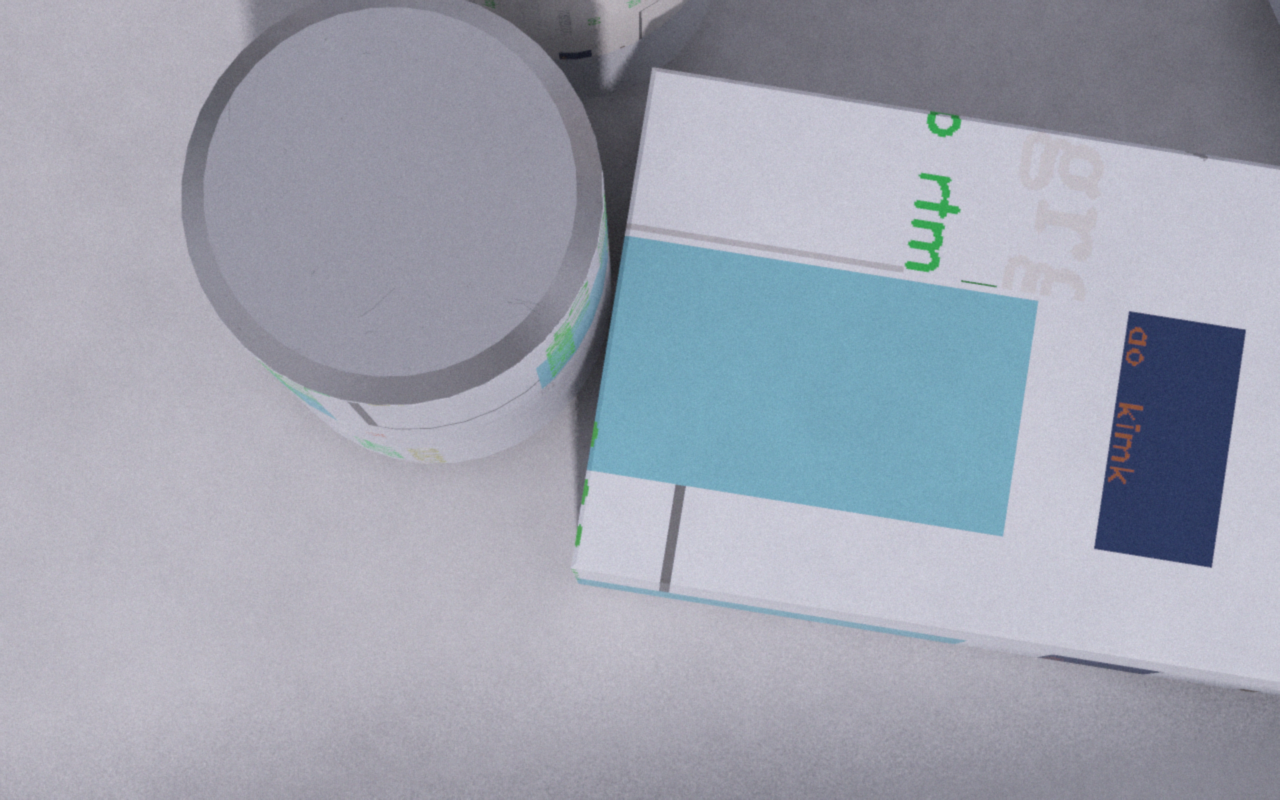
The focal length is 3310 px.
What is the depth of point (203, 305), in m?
0.63
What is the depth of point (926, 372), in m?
0.57
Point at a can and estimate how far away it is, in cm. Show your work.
Location: (404, 223)
Opposite edges: (184, 231), (607, 231)
Span in the image = 607 - 184 = 423 px
Physical span: about 6.6 cm
Distance from the camera = focal length * physical span / span in the image = 3310 * 6.6 / 423 = 51.6 cm
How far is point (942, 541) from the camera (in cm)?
56.5
